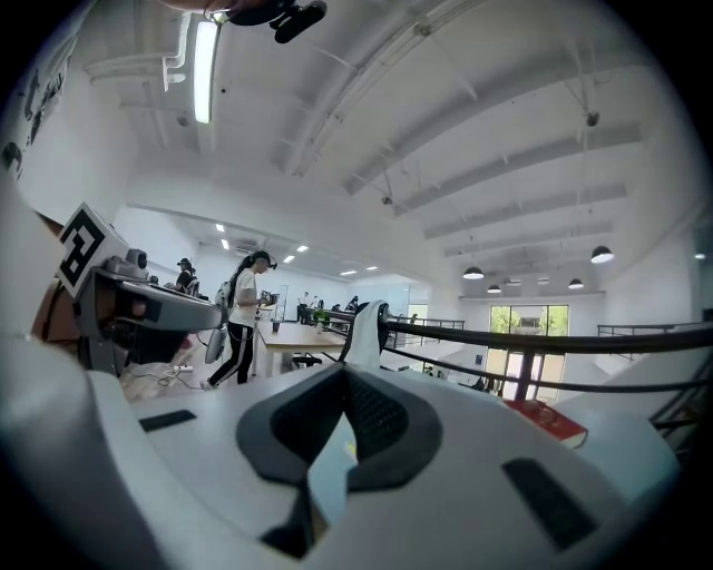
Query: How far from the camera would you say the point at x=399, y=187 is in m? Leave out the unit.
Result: 3.31
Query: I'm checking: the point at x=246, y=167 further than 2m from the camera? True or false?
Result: True
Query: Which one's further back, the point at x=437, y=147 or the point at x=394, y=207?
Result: point at x=394, y=207
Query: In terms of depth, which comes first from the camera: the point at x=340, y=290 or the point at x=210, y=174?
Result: point at x=210, y=174
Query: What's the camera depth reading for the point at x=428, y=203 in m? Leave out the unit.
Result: 3.41
